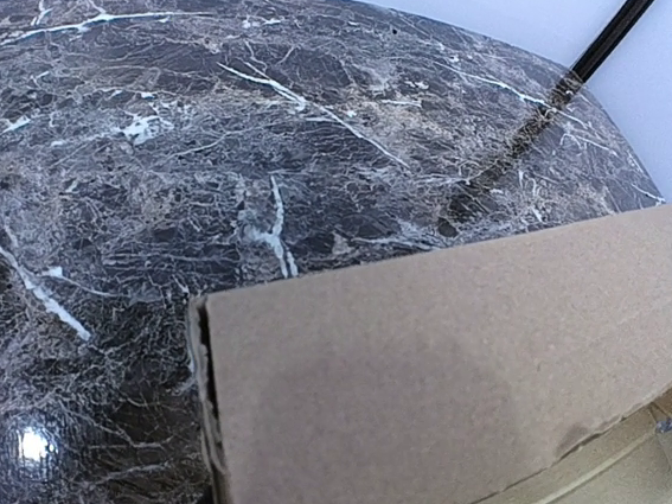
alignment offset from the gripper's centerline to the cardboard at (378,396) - Right: 0.7 cm, up: 4.4 cm
